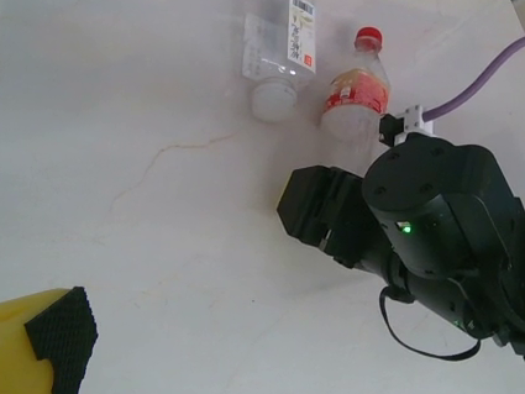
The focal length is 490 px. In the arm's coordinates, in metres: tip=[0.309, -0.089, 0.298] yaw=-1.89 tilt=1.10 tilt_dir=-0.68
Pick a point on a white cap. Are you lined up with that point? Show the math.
White cap: at (273, 100)
Where the gripper would land, going straight down: (67, 386)
Gap right in the image ≈ 0.110 m
Gap up in the image ≈ 0.231 m
Image right, in the arm's axes = (cos(yaw), sin(yaw)) = (cos(-1.89), sin(-1.89)) = (-0.314, -0.949)
Image up, in the arm's axes = (-sin(yaw), cos(yaw)) = (0.949, -0.314)
Move = gap right * image right + gap up * image up = 0.110 * (-0.314, -0.949) + 0.231 * (0.949, -0.314) = (0.185, -0.177) m
New position = tip + move = (0.309, -0.089) + (0.185, -0.177) = (0.494, -0.266) m
Distance to move = sqrt(0.185^2 + (-0.177)^2) = 0.256 m
Lined up (within 0.02 m)? 0.256 >= 0.02, so no
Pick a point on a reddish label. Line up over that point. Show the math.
Reddish label: at (356, 88)
Where the gripper would land, going straight down: (67, 386)
Gap right in the image ≈ 0.187 m
Gap up in the image ≈ 0.262 m
Image right, in the arm's axes = (cos(yaw), sin(yaw)) = (cos(-1.89), sin(-1.89)) = (-0.314, -0.949)
Image up, in the arm's axes = (-sin(yaw), cos(yaw)) = (0.949, -0.314)
Move = gap right * image right + gap up * image up = 0.187 * (-0.314, -0.949) + 0.262 * (0.949, -0.314) = (0.190, -0.260) m
New position = tip + move = (0.309, -0.089) + (0.190, -0.260) = (0.499, -0.349) m
Distance to move = sqrt(0.190^2 + (-0.260)^2) = 0.322 m
Lined up before moving (within 0.02 m)? 0.322 >= 0.02, so no
